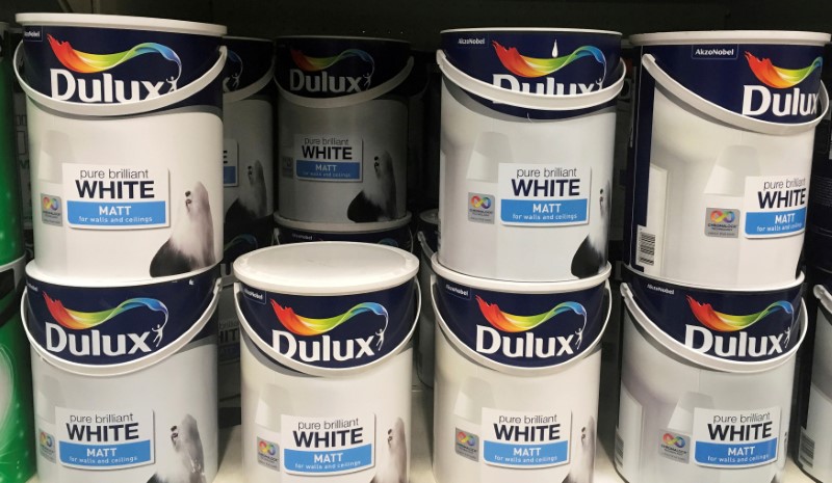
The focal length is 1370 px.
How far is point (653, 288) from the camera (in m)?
1.350
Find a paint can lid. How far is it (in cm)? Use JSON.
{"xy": [121, 22], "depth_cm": 122.9}
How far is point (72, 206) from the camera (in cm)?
126.3
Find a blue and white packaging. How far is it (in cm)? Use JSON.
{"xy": [123, 144], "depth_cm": 125.5}
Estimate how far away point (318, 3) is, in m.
1.718
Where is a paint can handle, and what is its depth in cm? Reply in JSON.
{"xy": [126, 106], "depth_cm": 124.7}
